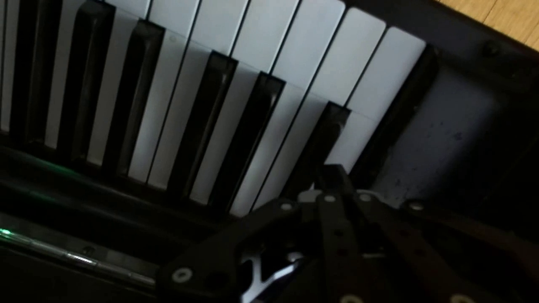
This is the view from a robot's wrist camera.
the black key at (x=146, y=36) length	3.8 in.
